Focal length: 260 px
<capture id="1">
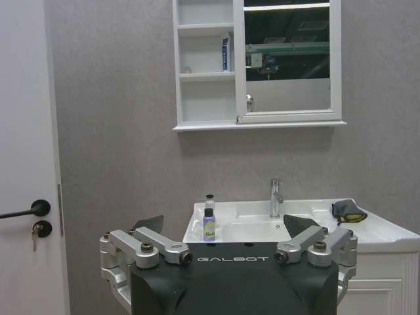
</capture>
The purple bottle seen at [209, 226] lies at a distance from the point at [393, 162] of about 0.964 m.
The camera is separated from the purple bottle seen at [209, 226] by 0.919 m.
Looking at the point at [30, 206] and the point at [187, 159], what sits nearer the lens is the point at [30, 206].
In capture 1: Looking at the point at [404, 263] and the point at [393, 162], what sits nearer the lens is the point at [404, 263].
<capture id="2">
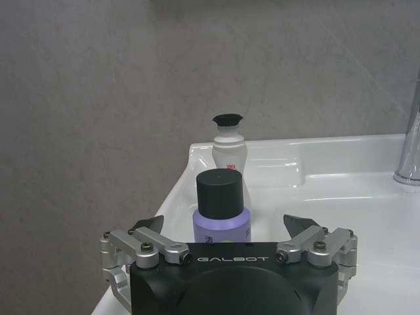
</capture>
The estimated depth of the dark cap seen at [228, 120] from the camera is 0.287 m.
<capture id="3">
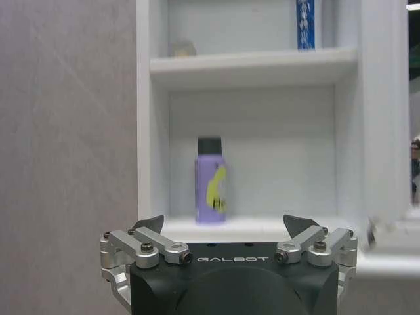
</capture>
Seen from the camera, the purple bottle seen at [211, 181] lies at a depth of 0.323 m.
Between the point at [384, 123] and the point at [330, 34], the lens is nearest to the point at [384, 123].
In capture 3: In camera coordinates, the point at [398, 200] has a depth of 0.259 m.
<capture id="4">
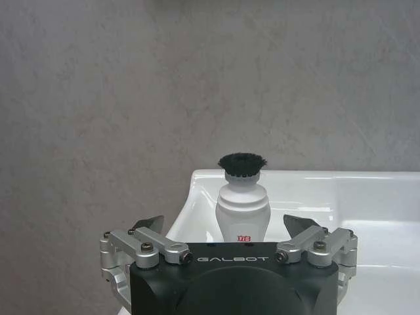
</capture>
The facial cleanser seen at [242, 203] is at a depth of 0.170 m.
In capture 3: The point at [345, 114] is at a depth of 0.328 m.
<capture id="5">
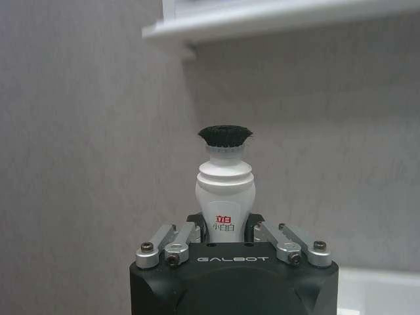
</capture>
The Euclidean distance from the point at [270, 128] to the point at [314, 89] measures 0.087 m.
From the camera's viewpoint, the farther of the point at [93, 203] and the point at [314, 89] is the point at [93, 203].
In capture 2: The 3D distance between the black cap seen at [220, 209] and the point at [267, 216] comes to 0.198 m.
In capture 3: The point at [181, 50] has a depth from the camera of 0.354 m.
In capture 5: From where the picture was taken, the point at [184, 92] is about 0.436 m away.
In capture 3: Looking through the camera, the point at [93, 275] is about 0.407 m away.
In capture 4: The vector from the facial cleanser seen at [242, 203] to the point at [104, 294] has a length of 0.484 m.
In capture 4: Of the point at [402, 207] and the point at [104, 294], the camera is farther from the point at [104, 294].
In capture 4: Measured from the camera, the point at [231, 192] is 0.174 m away.
